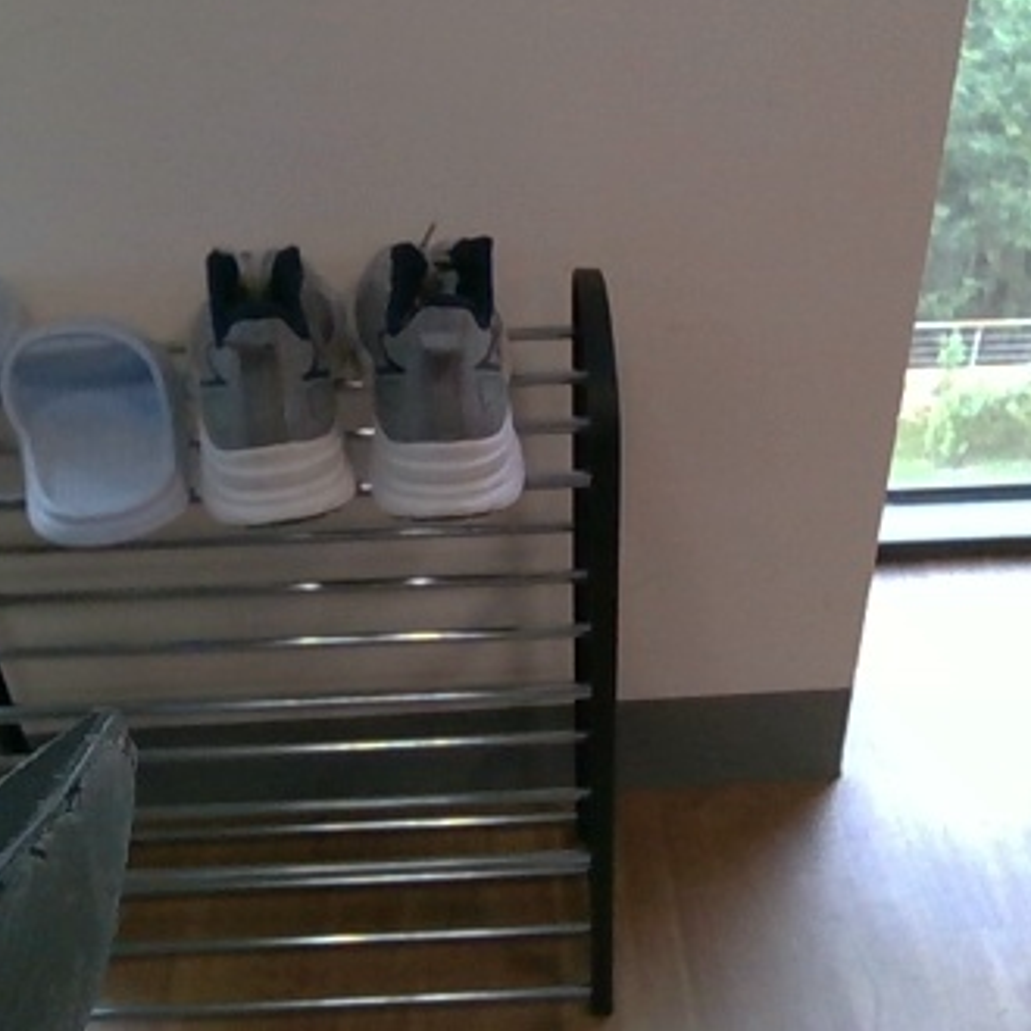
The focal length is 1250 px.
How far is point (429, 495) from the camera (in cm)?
70.8
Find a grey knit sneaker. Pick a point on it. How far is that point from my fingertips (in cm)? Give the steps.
Where the fingertips would meet: at (648, 756), depth ≈ 10.0 cm
Grey knit sneaker: at (442, 454), depth ≈ 69.6 cm
Forward = object depth - fingertip depth = 69.6 - 10.0 = 59.6 cm
Right of the fingertips ≈ -6.8 cm
Down from the fingertips ≈ -3.5 cm
Total distance = √(forward² + right² + down²) = √(59.6² + (-6.8)² + (-3.5)²) = 60.1 cm
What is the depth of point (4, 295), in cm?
76.6
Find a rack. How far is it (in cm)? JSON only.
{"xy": [367, 882], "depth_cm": 99.9}
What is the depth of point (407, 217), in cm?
76.3
